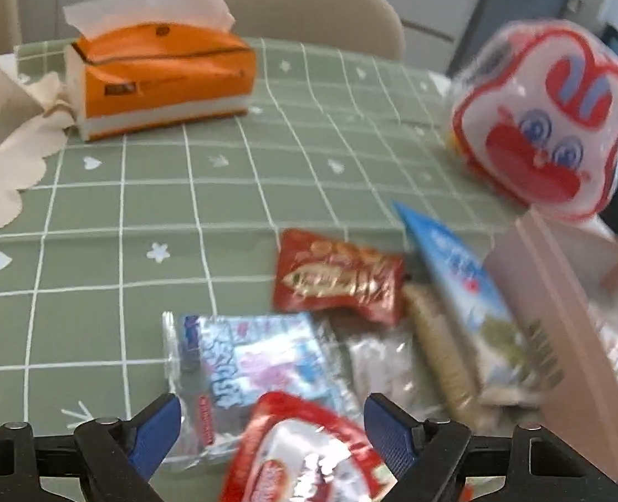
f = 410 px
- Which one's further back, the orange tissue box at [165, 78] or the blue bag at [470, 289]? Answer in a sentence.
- Seen from the camera, of the orange tissue box at [165, 78] and the blue bag at [470, 289] the further one is the orange tissue box.
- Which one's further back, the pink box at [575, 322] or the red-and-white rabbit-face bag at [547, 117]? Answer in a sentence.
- Seen from the camera, of the pink box at [575, 322] and the red-and-white rabbit-face bag at [547, 117] the further one is the red-and-white rabbit-face bag.
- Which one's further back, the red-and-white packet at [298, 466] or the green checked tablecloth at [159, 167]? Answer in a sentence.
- Seen from the camera, of the red-and-white packet at [298, 466] and the green checked tablecloth at [159, 167] the further one is the green checked tablecloth.
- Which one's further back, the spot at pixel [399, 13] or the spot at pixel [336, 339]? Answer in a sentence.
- Seen from the camera, of the spot at pixel [399, 13] and the spot at pixel [336, 339] the further one is the spot at pixel [399, 13].
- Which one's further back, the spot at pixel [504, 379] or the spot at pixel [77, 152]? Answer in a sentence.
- Seen from the camera, of the spot at pixel [504, 379] and the spot at pixel [77, 152] the further one is the spot at pixel [77, 152].
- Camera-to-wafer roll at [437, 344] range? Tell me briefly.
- The wafer roll at [437, 344] sits 222 mm from the camera.
